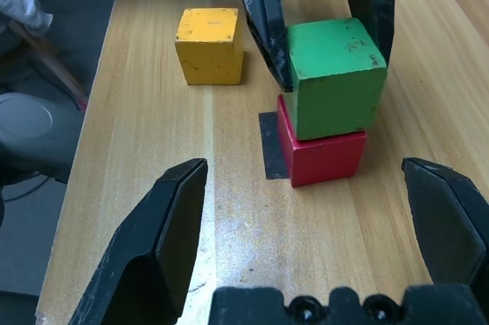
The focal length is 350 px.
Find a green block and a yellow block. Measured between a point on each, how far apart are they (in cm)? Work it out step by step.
Green block: at (338, 67), depth ≈ 14.7 cm
Yellow block: at (208, 43), depth ≈ 22.7 cm
Offset in the image plane ≈ 7.9 cm
Depth offset = 22.7 - 14.7 = 8.0 cm
Total distance = √(offset in the image plane² + depth offset²) = √(7.9² + 8.0²) = 11.2 cm
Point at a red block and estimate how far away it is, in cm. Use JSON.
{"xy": [329, 157], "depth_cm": 18.8}
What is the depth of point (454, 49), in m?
0.271
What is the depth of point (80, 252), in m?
0.187
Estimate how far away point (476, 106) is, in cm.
23.8
